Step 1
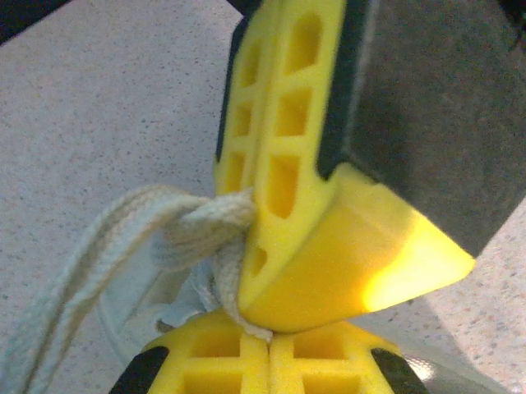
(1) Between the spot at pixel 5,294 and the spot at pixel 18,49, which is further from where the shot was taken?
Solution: The spot at pixel 18,49.
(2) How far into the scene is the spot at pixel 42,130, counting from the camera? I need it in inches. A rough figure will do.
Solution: Maybe 12 in.
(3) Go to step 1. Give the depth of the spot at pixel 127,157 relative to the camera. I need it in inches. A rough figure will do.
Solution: It's about 11 in away.
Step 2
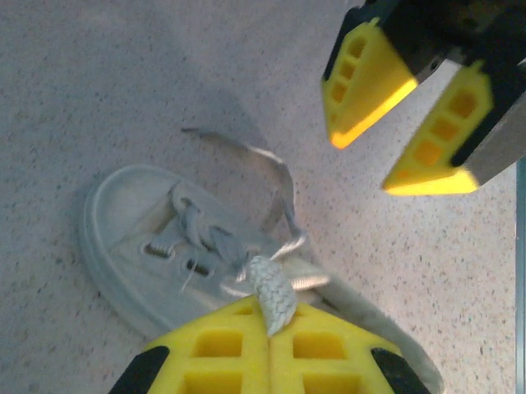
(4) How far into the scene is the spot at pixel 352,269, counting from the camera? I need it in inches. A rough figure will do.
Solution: 11 in or so.
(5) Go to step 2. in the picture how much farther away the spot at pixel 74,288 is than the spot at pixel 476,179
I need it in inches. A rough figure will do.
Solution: That's about 3 in.
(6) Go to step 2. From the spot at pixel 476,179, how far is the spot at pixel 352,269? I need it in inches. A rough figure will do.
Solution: Approximately 6 in.
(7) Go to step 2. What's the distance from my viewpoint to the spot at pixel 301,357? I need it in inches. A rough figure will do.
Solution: Maybe 3 in.
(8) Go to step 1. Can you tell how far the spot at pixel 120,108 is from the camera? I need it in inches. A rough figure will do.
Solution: Estimated at 12 in.
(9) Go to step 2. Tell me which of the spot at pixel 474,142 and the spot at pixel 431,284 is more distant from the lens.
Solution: Probably the spot at pixel 431,284.
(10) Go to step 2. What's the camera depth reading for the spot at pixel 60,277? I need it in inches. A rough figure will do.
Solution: It's roughly 9 in from the lens.
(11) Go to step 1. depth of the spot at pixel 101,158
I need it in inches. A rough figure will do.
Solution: Estimated at 11 in.
